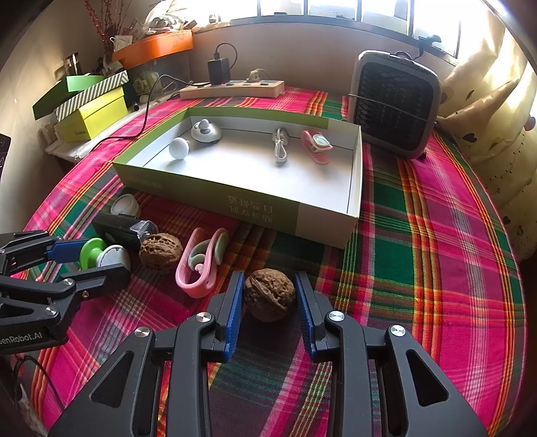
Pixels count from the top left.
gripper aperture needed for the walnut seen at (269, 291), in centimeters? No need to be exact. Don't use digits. Three centimetres
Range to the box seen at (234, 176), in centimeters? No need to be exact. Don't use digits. Nineteen centimetres
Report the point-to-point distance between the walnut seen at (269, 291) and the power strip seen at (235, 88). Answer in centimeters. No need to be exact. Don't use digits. Forty-three centimetres
